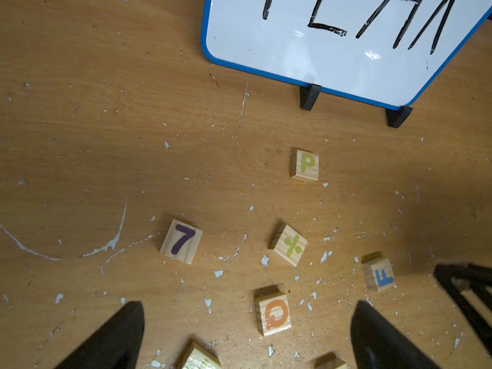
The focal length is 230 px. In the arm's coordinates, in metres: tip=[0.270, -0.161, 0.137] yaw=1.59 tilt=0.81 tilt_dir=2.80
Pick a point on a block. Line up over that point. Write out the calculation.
Block: pixel (183, 236)
Where the gripper would land: (191, 277)
Error right in the picture: about -0.010 m
Error up in the picture: about 0.034 m
Picture right, in the arm's axes = (cos(yaw), sin(yaw)) = (cos(1.59), sin(1.59)) = (-0.019, 1.000)
Picture up, in the arm's axes = (-sin(yaw), cos(yaw)) = (-1.000, -0.019)
Move = error right * picture right + error up * picture up = -0.010 * (-0.019, 1.000) + 0.034 * (-1.000, -0.019) = (-0.034, -0.011) m
Target = tip + move = (0.270, -0.161) + (-0.034, -0.011) = (0.236, -0.172) m
Length of the move = sqrt((-0.034)^2 + (-0.011)^2) = 0.036 m
Lined up already (within 0.02 m)? 0.036 >= 0.02, so no
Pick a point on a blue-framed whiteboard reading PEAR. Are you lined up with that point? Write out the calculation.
Blue-framed whiteboard reading PEAR: pixel (361, 37)
Where the gripper would land: (191, 277)
Error right in the picture: about 0.166 m
Error up in the picture: about 0.237 m
Picture right, in the arm's axes = (cos(yaw), sin(yaw)) = (cos(1.59), sin(1.59)) = (-0.019, 1.000)
Picture up, in the arm's axes = (-sin(yaw), cos(yaw)) = (-1.000, -0.019)
Move = error right * picture right + error up * picture up = 0.166 * (-0.019, 1.000) + 0.237 * (-1.000, -0.019) = (-0.240, 0.161) m
Target = tip + move = (0.270, -0.161) + (-0.240, 0.161) = (0.030, 0.000) m
Length of the move = sqrt((-0.240)^2 + 0.161^2) = 0.289 m
Lined up (within 0.02 m)? 0.289 >= 0.02, so no
